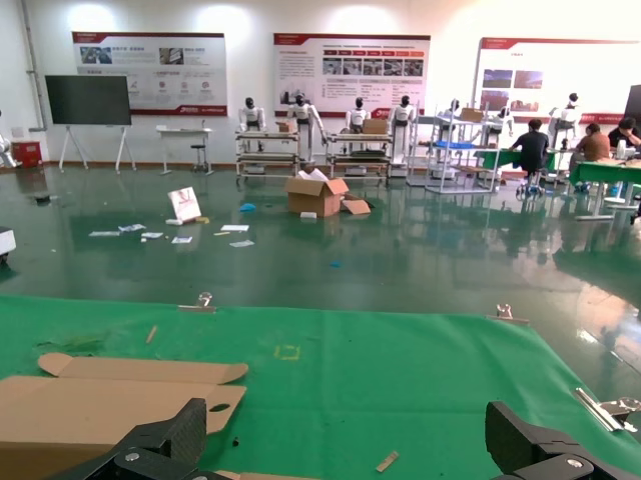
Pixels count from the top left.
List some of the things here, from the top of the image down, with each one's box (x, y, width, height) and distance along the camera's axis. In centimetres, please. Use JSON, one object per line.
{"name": "white wall poster", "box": [72, 32, 155, 84], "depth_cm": 709.0}
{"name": "humanoid robot", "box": [548, 93, 34, 56], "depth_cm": 641.6}
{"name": "humanoid robot", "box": [287, 94, 40, 68], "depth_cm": 715.7}
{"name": "humanoid robot", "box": [389, 95, 27, 69], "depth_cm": 722.4}
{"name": "humanoid robot", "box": [238, 97, 28, 55], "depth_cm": 714.6}
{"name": "metal rack cart", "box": [407, 112, 95, 82], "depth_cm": 688.9}
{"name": "open brown cardboard box", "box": [363, 119, 25, 16], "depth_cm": 715.5}
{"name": "white table", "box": [156, 126, 57, 49], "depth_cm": 737.0}
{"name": "metal rack cart", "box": [235, 132, 65, 51], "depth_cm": 710.9}
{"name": "metal rack cart", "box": [326, 133, 67, 51], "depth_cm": 692.0}
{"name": "red box", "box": [12, 141, 30, 27], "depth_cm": 692.1}
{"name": "open brown cardboard box", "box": [285, 177, 64, 40], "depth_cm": 437.1}
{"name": "white table", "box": [0, 226, 16, 38], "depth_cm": 277.2}
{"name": "metal clamp", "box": [178, 292, 38, 21], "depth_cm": 79.3}
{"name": "open brown cardboard box", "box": [0, 353, 248, 127], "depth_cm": 41.0}
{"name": "metal clamp", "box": [574, 387, 67, 45], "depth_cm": 50.3}

